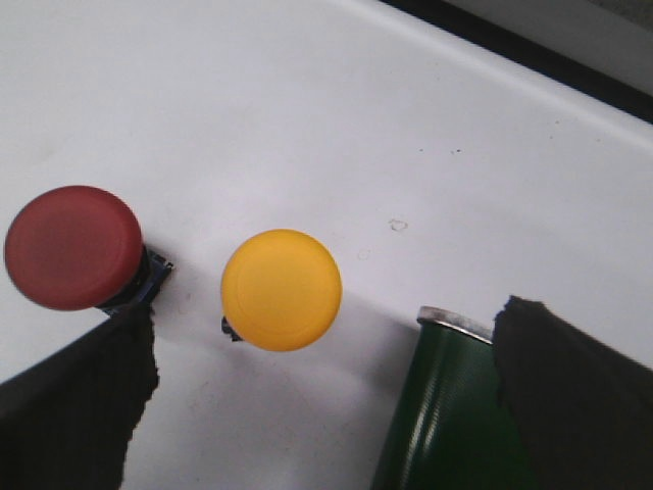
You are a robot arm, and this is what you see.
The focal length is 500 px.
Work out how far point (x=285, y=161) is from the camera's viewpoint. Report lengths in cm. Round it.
25 cm
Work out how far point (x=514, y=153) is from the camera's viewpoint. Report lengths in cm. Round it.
27 cm
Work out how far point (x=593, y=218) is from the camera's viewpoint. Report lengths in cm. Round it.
26 cm
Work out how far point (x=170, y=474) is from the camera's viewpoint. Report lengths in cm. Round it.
21 cm
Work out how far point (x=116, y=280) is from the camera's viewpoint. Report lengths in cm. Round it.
15 cm
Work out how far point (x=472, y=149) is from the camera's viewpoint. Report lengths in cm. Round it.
26 cm
